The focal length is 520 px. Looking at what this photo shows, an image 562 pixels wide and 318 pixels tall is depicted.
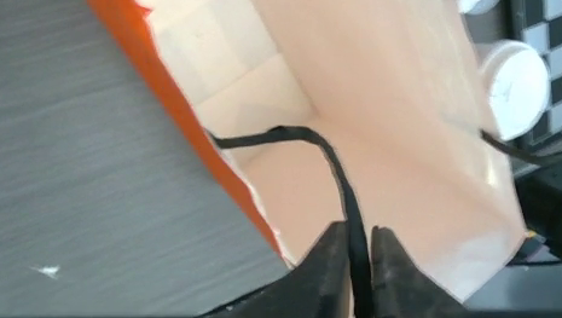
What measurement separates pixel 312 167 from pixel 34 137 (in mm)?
208

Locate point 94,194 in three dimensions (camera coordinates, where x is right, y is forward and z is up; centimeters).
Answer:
(-14.6, 44.6, -2.8)

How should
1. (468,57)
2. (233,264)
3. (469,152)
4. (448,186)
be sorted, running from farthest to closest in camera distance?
(233,264), (448,186), (469,152), (468,57)

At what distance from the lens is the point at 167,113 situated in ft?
1.468

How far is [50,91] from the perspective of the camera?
412 mm

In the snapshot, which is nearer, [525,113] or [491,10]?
[525,113]

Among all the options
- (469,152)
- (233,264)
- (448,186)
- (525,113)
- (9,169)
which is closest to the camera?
(469,152)

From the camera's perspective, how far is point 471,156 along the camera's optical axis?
0.859 feet

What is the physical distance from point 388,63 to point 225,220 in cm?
25.7

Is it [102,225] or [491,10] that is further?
[491,10]

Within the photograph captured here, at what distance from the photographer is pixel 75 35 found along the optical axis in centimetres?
40.7

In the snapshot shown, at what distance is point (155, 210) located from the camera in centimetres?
46.9

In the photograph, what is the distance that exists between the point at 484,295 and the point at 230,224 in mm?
390

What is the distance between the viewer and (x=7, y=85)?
0.400 metres

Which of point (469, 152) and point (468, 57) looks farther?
point (469, 152)

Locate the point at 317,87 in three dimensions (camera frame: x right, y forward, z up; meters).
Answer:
(0.032, 0.441, 0.060)

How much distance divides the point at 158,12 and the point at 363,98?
174 millimetres

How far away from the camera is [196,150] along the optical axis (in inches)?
18.21

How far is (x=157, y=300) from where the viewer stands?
19.46 inches

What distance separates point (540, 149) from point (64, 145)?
52.0cm

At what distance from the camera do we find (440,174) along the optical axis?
0.313 metres

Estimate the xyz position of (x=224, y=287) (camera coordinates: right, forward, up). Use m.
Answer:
(-0.053, 0.517, -0.124)

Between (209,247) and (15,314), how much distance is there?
0.519 ft
